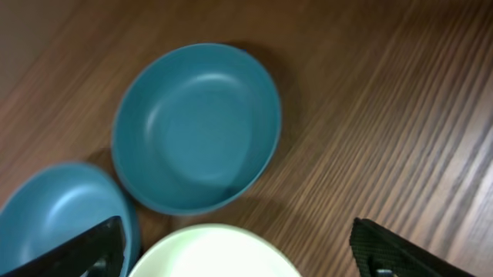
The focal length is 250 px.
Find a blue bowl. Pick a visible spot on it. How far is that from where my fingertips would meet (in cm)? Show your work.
Where the fingertips would meet: at (243, 229), depth ≈ 9.5 cm
Blue bowl: at (197, 130), depth ≈ 32.8 cm
Forward = object depth - fingertip depth = 32.8 - 9.5 = 23.3 cm
Right of the fingertips ≈ -6.1 cm
Down from the fingertips ≈ -4.4 cm
Total distance = √(forward² + right² + down²) = √(23.3² + (-6.1)² + (-4.4)²) = 24.5 cm
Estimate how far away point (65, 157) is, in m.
0.365
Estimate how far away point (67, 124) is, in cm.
38.2
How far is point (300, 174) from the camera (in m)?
0.283
